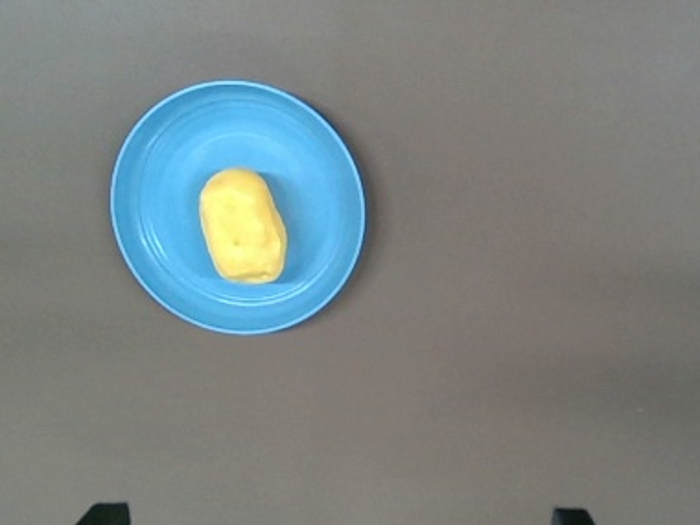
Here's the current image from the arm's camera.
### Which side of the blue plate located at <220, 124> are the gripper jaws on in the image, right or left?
right

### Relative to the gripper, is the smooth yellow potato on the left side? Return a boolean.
true

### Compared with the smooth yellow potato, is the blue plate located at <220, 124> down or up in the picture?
up

